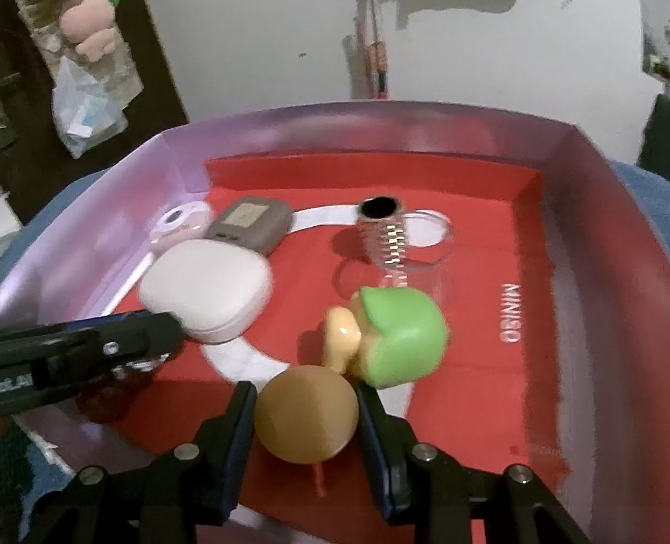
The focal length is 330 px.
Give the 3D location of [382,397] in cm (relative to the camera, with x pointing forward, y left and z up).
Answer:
(12.4, -2.0, -4.9)

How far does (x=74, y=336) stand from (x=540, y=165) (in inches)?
10.01

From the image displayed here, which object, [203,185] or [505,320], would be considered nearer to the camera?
[505,320]

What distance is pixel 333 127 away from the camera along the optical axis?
8.16 inches

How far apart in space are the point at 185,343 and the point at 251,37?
3.812ft

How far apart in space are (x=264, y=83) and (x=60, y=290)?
3.693 ft

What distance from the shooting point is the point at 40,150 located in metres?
0.56

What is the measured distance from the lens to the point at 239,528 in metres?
0.09

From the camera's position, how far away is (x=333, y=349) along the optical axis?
118 mm

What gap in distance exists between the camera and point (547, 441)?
95mm

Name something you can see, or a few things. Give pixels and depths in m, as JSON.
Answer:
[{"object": "red floor", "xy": [491, 247], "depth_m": 0.172}]

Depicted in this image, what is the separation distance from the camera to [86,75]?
0.58m

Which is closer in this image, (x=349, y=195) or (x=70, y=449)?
(x=70, y=449)

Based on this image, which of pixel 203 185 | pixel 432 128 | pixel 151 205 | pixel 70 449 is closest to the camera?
pixel 70 449

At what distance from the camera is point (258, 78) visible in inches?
40.75

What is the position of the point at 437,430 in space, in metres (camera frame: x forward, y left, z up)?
(0.110, -0.040, -0.058)

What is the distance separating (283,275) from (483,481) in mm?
146

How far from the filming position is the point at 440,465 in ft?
0.23
